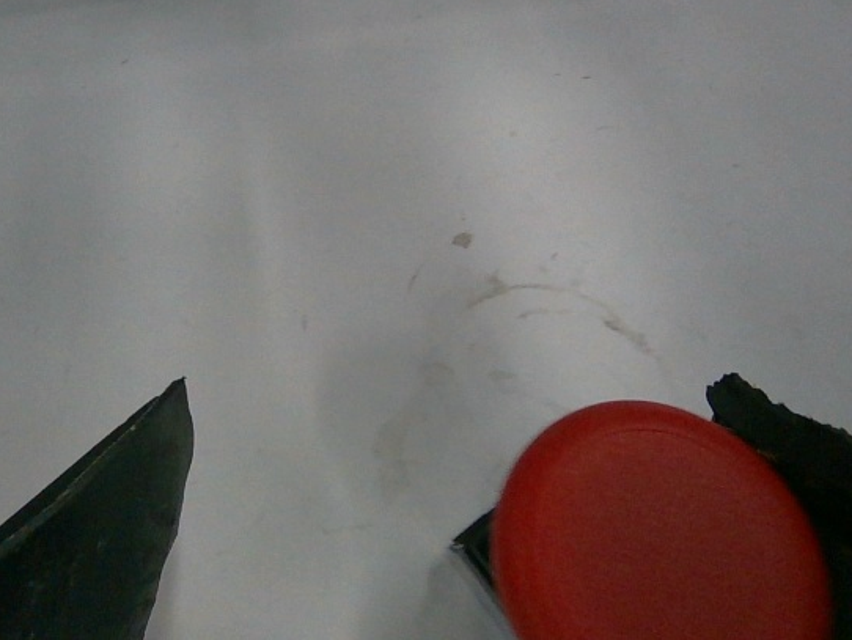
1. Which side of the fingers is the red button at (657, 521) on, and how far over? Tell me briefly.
About 2.3 centimeters to the right.
